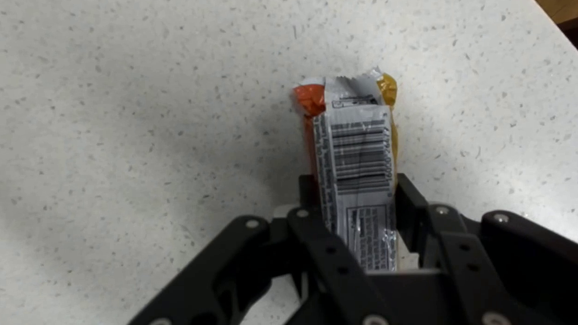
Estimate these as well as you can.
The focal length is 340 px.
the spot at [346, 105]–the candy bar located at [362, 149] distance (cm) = 2
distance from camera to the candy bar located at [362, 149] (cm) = 15
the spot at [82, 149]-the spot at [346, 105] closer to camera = spot at [346, 105]
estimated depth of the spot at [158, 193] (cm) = 19
